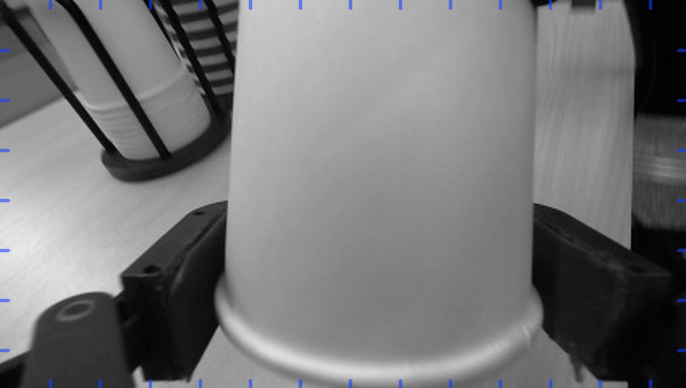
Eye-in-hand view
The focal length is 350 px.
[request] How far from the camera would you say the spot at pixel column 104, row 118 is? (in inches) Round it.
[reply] 10 in
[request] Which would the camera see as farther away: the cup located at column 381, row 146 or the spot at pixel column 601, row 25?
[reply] the spot at pixel column 601, row 25
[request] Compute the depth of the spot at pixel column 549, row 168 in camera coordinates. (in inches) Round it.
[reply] 8 in
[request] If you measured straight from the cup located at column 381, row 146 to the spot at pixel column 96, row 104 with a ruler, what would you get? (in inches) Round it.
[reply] 10 in
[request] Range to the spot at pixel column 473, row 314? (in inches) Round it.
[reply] 2 in
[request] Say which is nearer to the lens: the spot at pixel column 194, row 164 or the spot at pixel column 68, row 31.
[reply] the spot at pixel column 68, row 31
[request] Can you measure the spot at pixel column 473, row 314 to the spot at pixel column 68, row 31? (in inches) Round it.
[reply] 10 in
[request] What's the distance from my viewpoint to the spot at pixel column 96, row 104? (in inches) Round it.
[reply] 9 in
